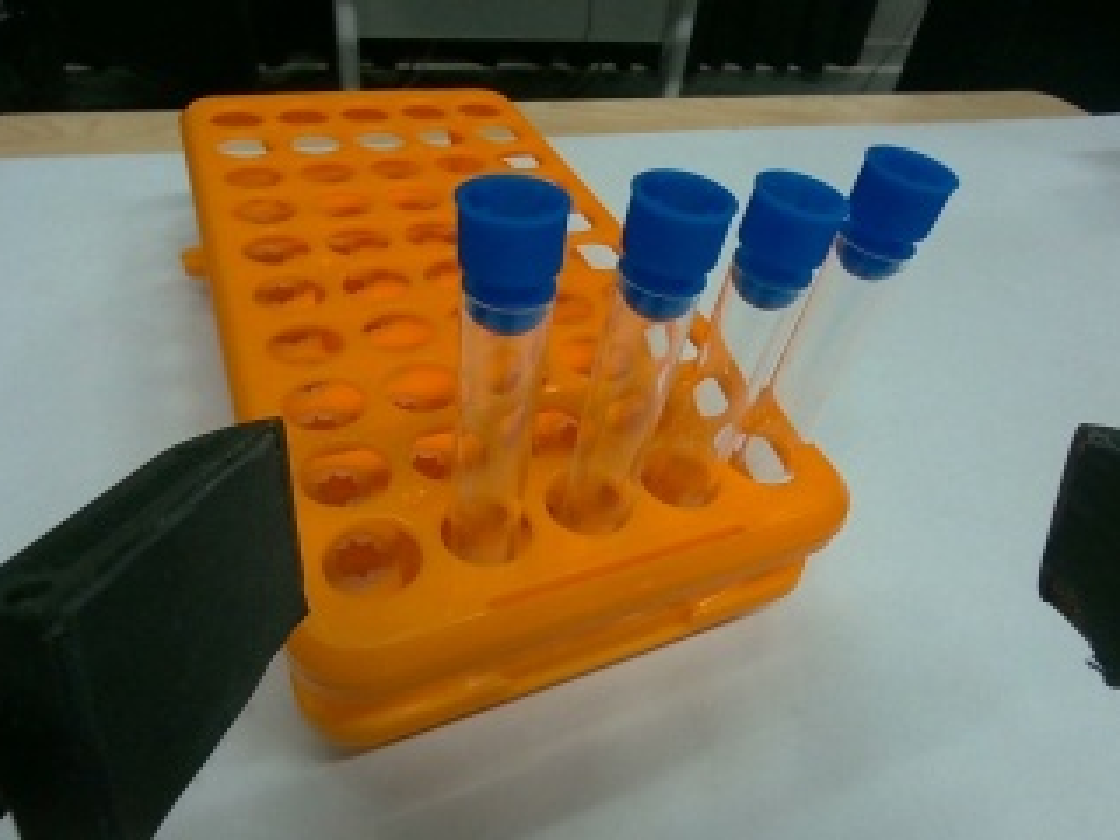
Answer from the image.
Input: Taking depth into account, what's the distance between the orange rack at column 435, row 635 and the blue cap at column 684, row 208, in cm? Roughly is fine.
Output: Close to 8 centimetres.
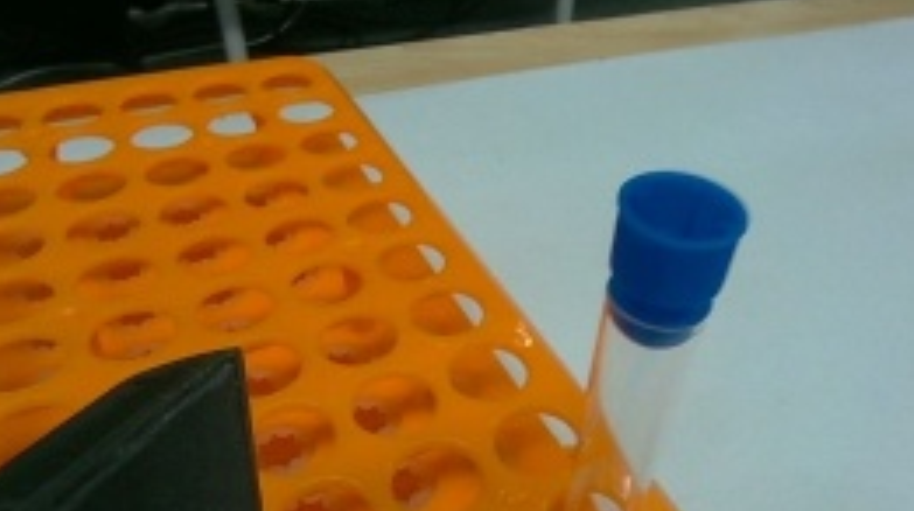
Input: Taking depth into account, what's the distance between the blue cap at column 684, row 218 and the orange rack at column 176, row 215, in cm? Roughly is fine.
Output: Close to 17 centimetres.
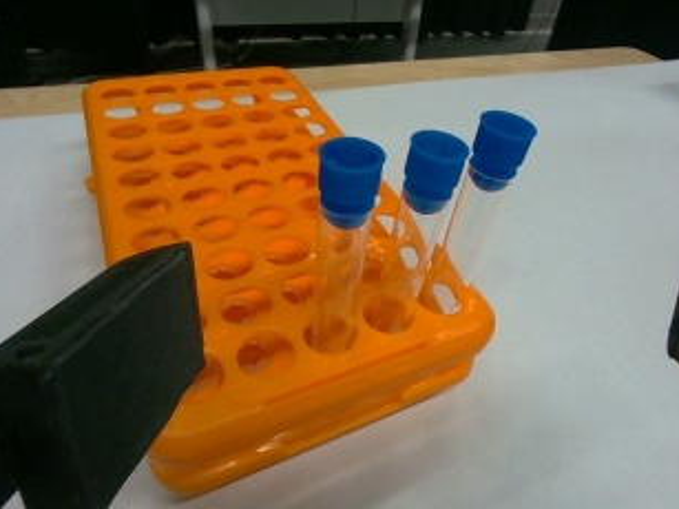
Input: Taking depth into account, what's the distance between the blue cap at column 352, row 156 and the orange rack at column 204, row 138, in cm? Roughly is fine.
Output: Close to 16 centimetres.
